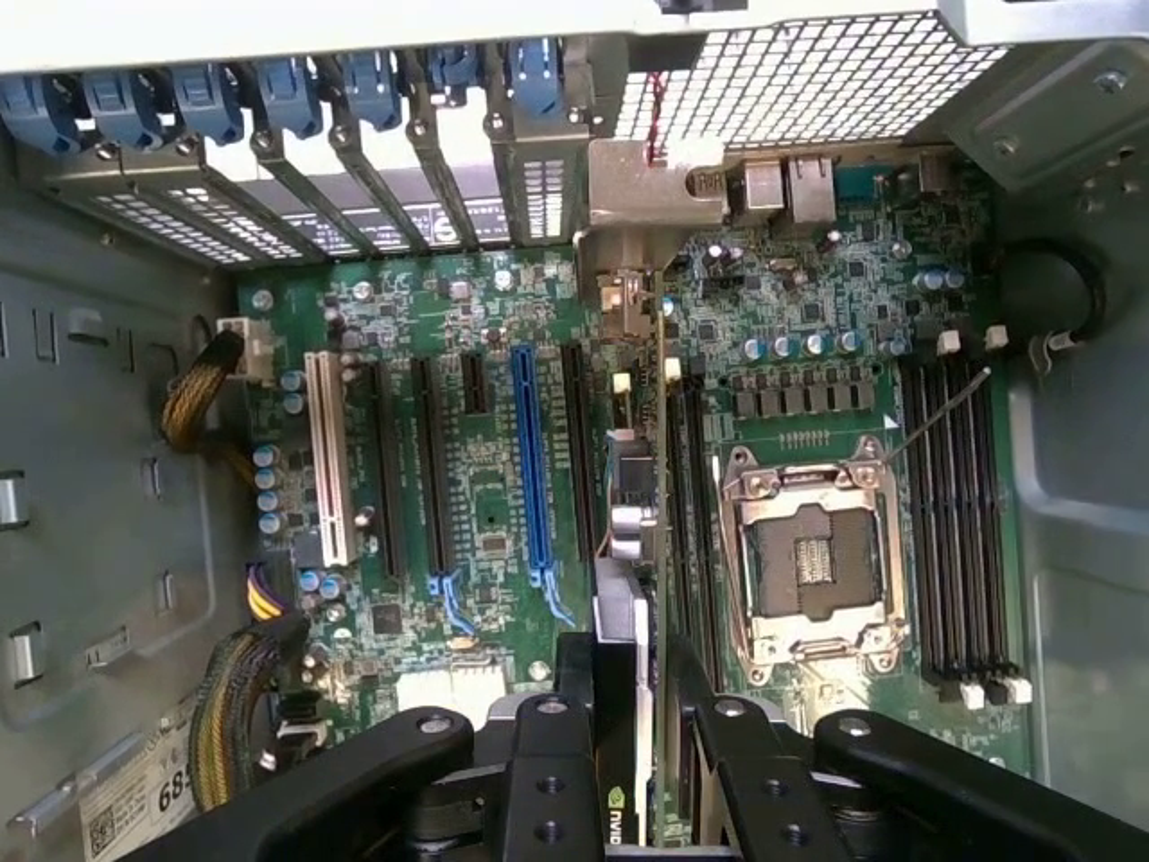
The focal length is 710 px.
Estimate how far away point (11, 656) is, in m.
0.169
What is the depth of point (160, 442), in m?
0.240
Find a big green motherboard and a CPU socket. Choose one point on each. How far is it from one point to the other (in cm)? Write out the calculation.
Big green motherboard: pixel (799, 336), depth ≈ 29.7 cm
CPU socket: pixel (812, 534), depth ≈ 29.8 cm
Gap in the image plane ≈ 8.3 cm
Depth gap = 29.8 − 29.7 = 0.1 cm
Distance = √(gap in the image plane² + depth gap²) = √(8.3² + 0.1²) = 8.3 cm
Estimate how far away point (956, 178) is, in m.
0.294
